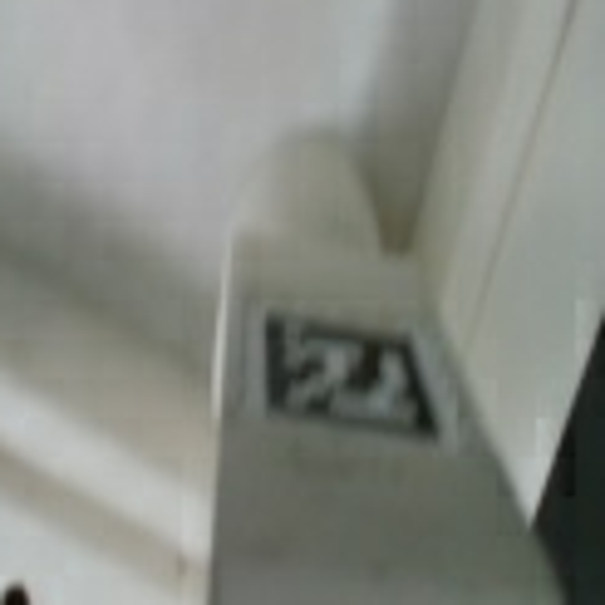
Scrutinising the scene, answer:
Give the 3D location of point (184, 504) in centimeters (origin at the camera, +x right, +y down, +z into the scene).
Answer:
(-2.1, 2.0, 13.8)

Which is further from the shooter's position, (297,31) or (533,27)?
(297,31)

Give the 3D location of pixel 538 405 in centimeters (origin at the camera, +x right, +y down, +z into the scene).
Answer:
(4.3, 1.1, 14.1)

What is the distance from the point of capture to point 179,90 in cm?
14.8

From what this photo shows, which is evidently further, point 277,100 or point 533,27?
point 277,100

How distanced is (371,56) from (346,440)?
0.253ft

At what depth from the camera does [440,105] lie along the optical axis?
0.151 m

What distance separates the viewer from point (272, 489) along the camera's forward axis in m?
0.074

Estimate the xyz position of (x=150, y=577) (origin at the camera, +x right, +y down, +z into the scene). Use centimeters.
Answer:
(-2.7, 2.8, 14.1)

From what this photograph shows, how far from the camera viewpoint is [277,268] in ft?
0.371

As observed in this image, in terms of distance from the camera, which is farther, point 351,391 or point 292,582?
point 351,391

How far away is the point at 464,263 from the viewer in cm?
13.4

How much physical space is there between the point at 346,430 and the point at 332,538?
1.4cm

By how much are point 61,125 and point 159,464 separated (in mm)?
42

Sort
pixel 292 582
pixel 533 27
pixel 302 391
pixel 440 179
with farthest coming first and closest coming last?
pixel 440 179, pixel 533 27, pixel 302 391, pixel 292 582

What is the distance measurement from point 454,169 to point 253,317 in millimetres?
55

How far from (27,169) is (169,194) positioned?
27 millimetres

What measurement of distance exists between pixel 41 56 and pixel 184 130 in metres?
0.027

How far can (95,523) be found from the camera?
138 millimetres

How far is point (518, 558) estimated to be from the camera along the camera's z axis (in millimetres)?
72

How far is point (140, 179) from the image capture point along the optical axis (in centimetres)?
15.0

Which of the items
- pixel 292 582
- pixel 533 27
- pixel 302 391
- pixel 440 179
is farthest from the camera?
pixel 440 179

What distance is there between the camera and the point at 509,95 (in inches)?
5.01
